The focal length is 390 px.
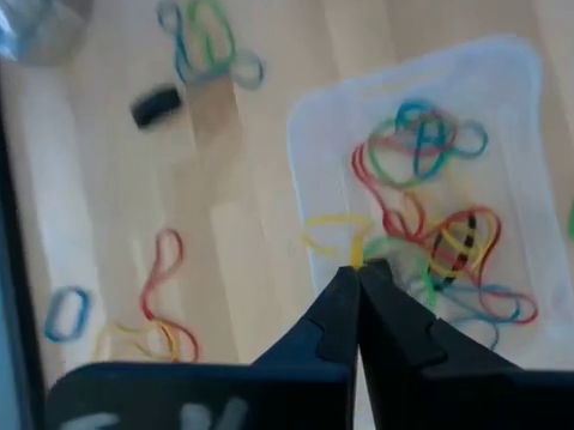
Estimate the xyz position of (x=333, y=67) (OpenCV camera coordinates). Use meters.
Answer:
(0.038, -0.118, 0.308)

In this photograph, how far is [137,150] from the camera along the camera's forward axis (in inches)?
15.08

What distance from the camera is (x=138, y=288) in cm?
38.0

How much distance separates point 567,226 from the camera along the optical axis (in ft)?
0.80

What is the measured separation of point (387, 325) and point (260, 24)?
32.4 cm

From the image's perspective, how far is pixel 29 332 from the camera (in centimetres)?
42.7

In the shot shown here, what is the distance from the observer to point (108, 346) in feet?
1.29

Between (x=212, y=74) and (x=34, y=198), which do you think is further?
(x=34, y=198)

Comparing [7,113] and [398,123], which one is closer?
[398,123]

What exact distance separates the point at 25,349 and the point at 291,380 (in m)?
0.49

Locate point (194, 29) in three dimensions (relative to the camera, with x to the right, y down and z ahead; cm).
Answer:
(-8.4, -17.0, 36.0)

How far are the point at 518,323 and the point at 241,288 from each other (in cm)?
21.4

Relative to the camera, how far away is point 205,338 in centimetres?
35.0

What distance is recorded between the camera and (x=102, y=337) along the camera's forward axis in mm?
397

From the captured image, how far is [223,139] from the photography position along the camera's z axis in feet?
1.14

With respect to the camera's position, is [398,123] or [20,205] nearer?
[398,123]

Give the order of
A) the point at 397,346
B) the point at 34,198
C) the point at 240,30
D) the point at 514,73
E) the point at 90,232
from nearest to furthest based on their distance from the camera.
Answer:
the point at 397,346
the point at 514,73
the point at 240,30
the point at 90,232
the point at 34,198

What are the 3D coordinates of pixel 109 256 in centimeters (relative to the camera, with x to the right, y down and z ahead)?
(-17.6, 4.2, 39.4)

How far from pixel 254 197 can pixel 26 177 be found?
0.28m

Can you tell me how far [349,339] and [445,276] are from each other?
8.57 inches

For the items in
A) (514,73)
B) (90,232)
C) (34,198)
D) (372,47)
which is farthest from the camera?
(34,198)

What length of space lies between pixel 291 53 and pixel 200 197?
0.15 metres

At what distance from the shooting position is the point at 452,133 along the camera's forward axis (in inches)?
10.72
